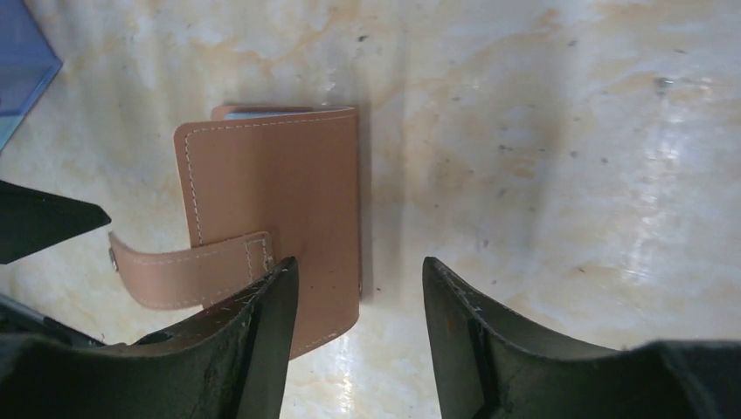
Q1. How far does the TCP still need to travel forward to reach the level of the blue box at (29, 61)?
A1. The approach depth from the fingertips to the blue box is about 5.5 inches.

Q2. Give the straight-line distance between the strap at (162, 277) and the tool tip.
A2. Distance from the fingertips to the strap at (162, 277): 2.7 inches.

Q3. By how much, and which way, is the blue box off to the side of the gripper?
A3. The TCP must translate sideways to align with the blue box, by 8.2 inches left.

